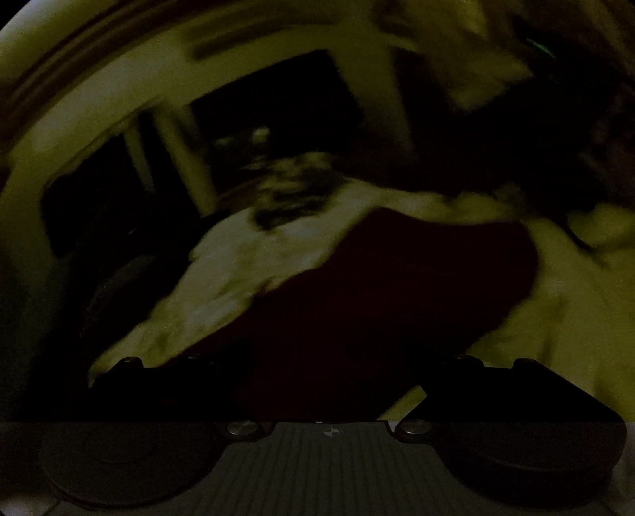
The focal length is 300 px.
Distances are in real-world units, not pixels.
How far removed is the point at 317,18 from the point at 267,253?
263.5 centimetres

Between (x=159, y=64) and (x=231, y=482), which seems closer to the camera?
(x=231, y=482)

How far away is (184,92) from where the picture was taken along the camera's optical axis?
1831 millimetres

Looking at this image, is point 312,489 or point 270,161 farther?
point 270,161

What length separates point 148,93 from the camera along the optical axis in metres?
1.725

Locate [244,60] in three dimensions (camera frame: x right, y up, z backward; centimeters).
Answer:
(-68.2, 173.0, -191.4)

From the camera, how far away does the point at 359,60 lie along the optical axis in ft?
6.883

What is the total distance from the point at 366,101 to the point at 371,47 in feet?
1.956

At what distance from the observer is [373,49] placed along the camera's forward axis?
2076 millimetres

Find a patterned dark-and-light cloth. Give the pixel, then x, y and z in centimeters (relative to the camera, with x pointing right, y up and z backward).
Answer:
[294,191], at (-8.8, 21.1, -76.8)

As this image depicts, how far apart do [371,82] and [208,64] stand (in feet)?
4.527

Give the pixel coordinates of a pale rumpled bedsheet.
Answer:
(246,258)

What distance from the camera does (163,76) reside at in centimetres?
173.0

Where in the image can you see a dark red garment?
[377, 286]

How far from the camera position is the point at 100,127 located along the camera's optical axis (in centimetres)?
163.2

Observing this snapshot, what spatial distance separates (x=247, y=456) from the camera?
0.051m

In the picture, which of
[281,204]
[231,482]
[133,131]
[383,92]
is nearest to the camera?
[231,482]

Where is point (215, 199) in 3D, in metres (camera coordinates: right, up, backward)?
(-0.791, 0.498, -1.951)

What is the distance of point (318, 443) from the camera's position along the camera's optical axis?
5.6cm

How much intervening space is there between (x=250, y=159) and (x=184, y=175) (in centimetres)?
48.2
